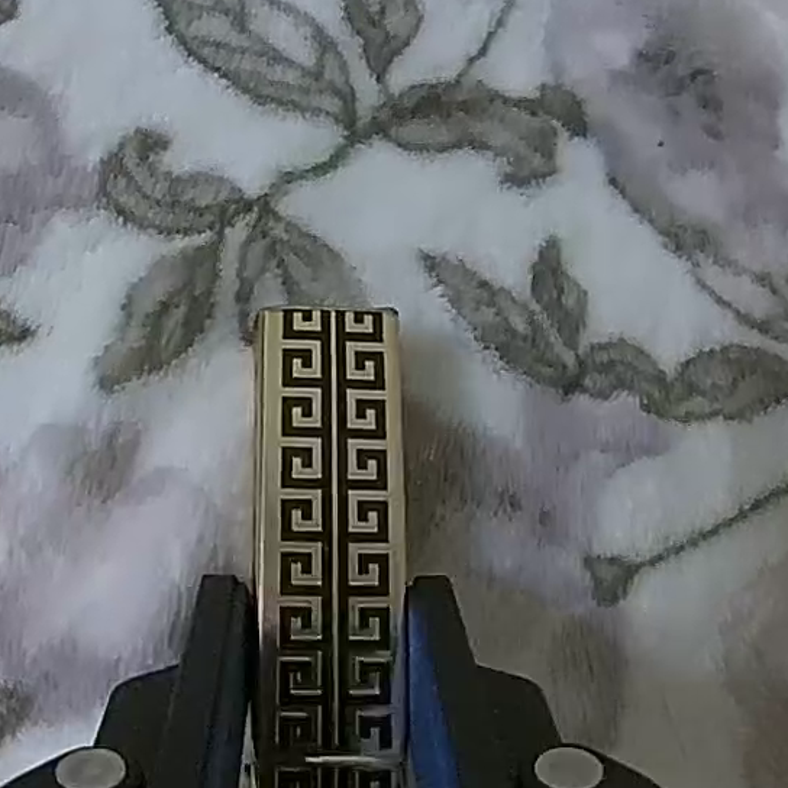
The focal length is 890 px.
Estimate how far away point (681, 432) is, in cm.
14.8
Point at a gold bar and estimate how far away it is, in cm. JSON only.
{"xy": [330, 541], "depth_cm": 11.7}
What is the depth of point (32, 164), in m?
0.146
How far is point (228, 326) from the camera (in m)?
0.141
